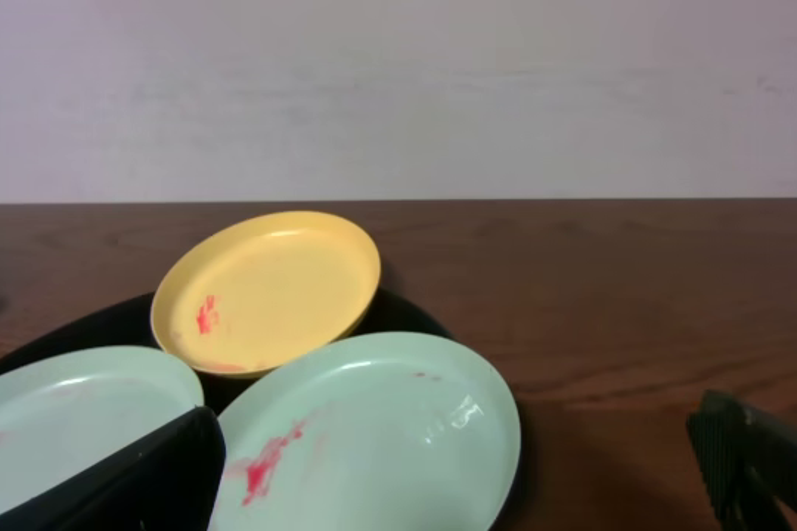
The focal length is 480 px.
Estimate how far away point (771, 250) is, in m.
0.481
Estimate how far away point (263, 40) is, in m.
0.525
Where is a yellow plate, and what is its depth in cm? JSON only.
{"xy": [266, 292], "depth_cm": 40.4}
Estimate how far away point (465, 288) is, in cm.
44.5
